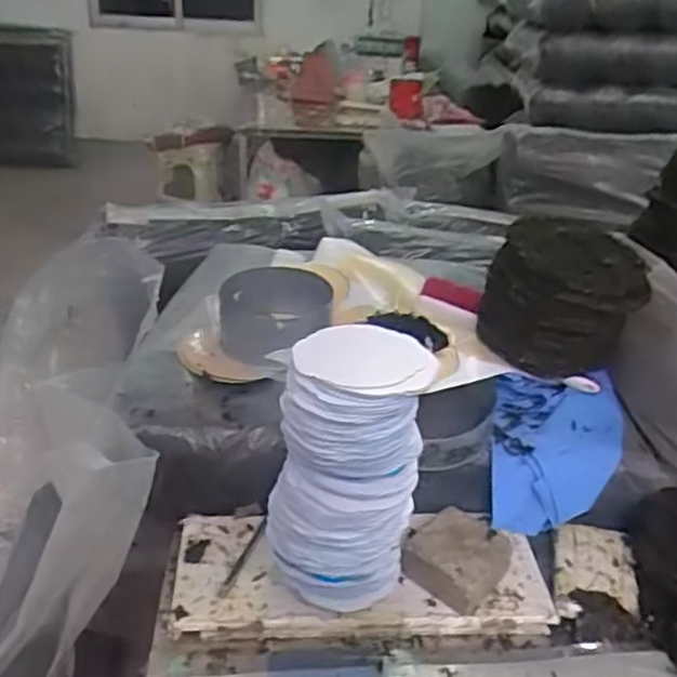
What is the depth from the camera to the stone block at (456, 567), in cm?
84.6
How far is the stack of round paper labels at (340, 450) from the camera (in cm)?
78.1
